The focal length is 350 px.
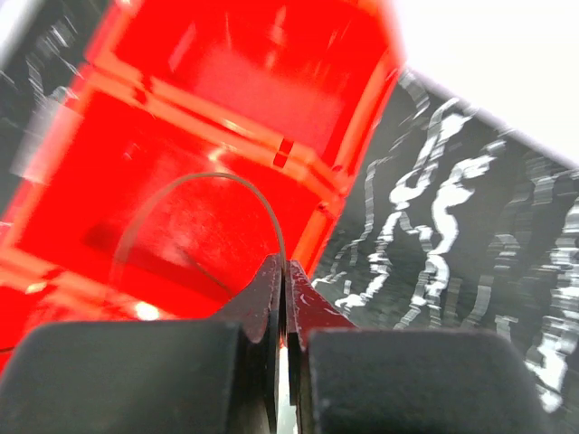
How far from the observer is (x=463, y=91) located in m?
0.30

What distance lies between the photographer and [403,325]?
11.73 inches

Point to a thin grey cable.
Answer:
(217, 174)

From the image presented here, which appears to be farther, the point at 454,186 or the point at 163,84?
the point at 454,186

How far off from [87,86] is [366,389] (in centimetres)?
22.9

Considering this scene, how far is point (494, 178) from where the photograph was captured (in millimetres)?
313

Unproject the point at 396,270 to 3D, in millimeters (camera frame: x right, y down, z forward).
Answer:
(90, 43, 299)

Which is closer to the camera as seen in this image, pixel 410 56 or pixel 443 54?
pixel 443 54

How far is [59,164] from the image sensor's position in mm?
199

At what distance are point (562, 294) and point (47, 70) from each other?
1.560 feet

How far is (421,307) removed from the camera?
0.985 ft

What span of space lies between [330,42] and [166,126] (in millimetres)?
146

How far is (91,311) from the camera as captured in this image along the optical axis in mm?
196

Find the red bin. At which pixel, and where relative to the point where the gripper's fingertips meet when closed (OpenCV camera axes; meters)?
(181, 108), offset (-0.062, -0.085, 0.057)

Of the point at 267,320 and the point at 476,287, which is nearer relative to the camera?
the point at 267,320

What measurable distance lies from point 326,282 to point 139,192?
0.17 metres

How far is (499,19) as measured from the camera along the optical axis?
214mm

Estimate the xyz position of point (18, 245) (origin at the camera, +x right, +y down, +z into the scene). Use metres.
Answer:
(-0.151, 0.014, 0.193)

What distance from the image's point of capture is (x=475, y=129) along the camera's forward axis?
312mm
